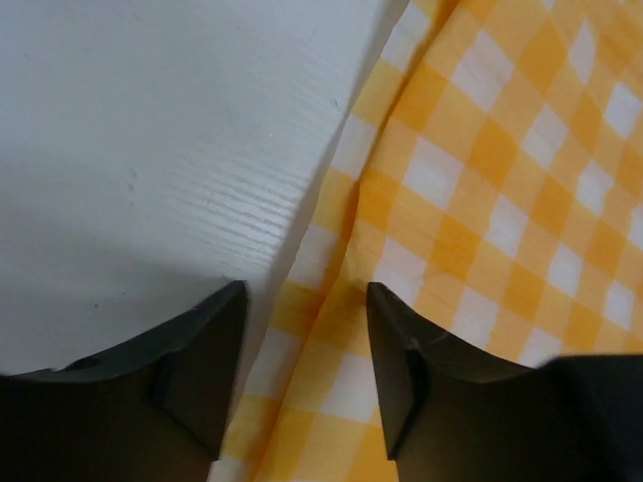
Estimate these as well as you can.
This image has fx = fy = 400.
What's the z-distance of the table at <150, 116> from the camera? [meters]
0.140
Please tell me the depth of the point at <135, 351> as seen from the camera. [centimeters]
8.3
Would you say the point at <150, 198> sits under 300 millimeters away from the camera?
Yes.
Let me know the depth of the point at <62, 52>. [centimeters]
13.0
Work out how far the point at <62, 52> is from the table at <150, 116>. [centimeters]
3.2
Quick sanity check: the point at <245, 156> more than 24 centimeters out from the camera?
No.
